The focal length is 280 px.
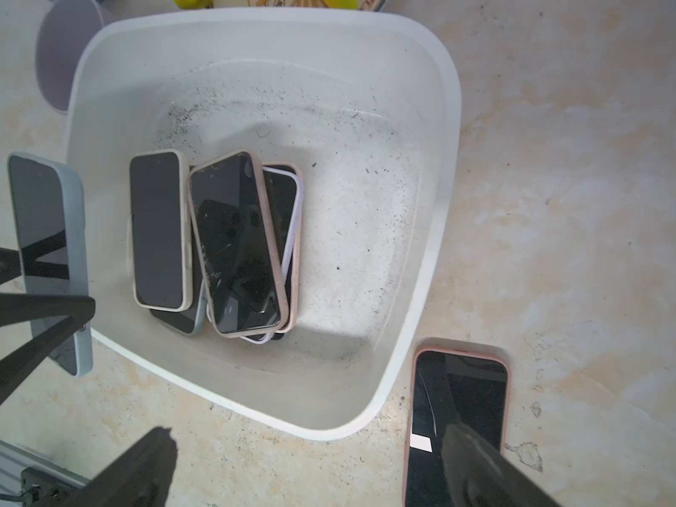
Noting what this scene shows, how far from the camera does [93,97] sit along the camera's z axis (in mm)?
257

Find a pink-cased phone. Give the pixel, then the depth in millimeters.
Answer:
[472, 395], 242 millimeters

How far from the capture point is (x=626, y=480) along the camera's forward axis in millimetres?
223

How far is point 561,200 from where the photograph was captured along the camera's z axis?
0.233 m

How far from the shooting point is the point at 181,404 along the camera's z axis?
0.329 meters

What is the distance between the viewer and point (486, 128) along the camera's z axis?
245mm

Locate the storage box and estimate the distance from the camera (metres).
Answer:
[415, 131], 0.249 metres

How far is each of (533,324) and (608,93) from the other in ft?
0.536

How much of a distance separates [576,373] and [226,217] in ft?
1.002

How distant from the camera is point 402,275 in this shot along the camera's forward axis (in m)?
0.242

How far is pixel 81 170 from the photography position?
263 mm

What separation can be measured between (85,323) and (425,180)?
271 mm

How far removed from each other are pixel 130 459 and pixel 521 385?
0.269 meters

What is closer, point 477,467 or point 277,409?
point 477,467

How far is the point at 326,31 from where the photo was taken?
0.212 metres

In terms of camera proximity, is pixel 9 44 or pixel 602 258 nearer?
pixel 602 258

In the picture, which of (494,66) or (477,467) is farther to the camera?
(494,66)

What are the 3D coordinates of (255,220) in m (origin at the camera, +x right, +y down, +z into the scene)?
(-0.073, -0.026, 0.242)

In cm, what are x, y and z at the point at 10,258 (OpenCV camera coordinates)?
(-23.9, 0.3, 18.4)
